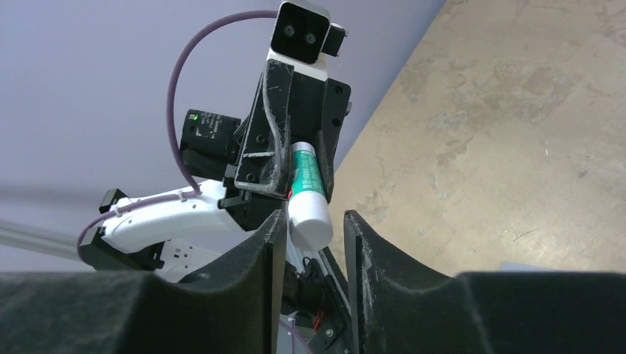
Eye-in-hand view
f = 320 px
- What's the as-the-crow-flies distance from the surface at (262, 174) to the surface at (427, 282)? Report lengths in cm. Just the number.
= 17.1
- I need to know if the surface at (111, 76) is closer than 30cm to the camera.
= no
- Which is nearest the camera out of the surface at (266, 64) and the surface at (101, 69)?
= surface at (266, 64)
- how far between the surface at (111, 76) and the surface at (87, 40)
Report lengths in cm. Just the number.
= 7.0
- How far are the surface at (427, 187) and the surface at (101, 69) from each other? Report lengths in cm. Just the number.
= 65.9
